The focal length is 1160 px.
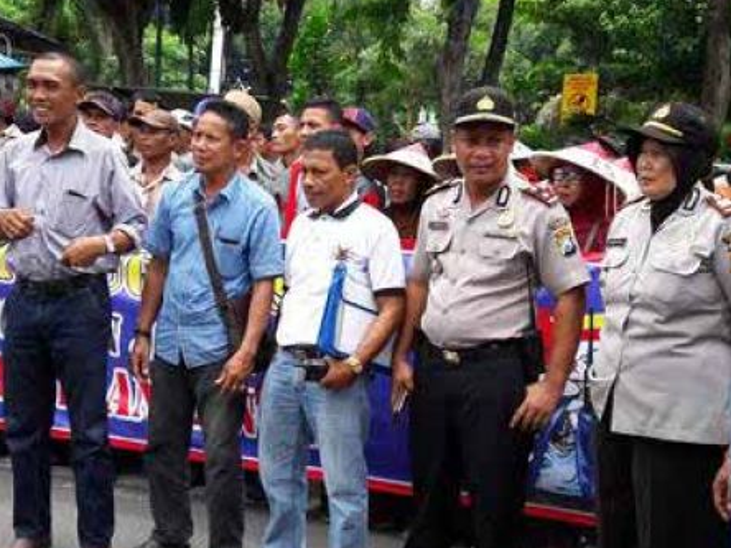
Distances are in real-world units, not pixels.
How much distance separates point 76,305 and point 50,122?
705 mm

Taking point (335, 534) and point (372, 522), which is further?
point (372, 522)

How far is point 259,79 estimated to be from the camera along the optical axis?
1967 cm

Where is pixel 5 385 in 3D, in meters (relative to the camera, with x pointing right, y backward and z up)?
(-1.43, -4.63, -0.44)

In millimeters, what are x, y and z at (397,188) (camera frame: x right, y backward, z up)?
(142, -5140, 377)

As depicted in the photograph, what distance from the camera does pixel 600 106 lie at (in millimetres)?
24488

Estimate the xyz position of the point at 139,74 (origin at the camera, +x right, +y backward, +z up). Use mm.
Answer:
(-3856, -20044, 3391)

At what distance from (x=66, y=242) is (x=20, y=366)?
1.73ft

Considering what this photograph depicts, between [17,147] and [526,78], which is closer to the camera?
[17,147]

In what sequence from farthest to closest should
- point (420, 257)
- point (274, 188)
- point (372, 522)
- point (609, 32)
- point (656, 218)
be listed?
point (609, 32) → point (274, 188) → point (372, 522) → point (420, 257) → point (656, 218)

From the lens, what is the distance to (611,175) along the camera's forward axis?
4.70 meters

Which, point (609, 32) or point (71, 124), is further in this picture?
point (609, 32)

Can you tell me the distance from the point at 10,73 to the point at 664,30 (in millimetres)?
20150

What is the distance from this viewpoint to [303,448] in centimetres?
443

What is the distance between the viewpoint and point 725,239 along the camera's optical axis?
3.26 m

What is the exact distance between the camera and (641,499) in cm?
336

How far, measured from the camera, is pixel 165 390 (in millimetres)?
4597

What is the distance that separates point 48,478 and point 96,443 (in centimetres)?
37

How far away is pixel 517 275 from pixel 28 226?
1861 mm

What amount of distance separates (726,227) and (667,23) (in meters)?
22.3

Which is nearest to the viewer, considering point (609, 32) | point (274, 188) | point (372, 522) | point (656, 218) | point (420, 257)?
point (656, 218)

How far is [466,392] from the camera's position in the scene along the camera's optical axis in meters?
3.83

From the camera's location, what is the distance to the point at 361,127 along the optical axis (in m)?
6.43
